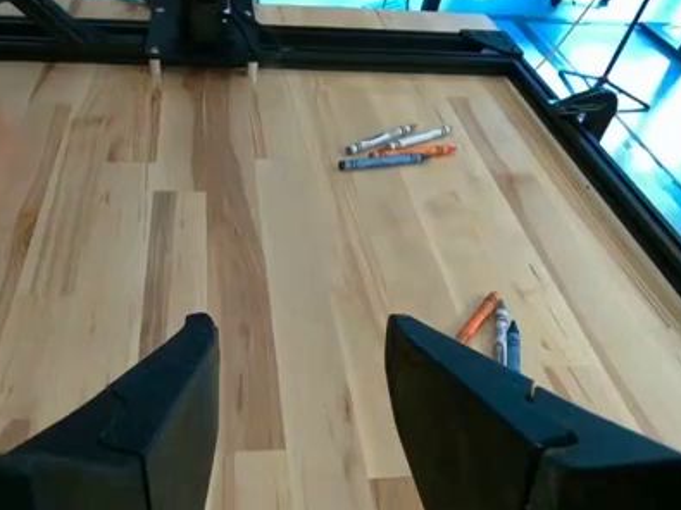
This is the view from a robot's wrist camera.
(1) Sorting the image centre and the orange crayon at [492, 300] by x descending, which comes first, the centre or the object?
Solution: the object
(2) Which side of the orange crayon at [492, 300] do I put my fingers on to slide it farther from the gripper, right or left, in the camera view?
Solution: left
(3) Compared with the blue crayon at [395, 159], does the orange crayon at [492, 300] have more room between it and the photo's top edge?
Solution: yes
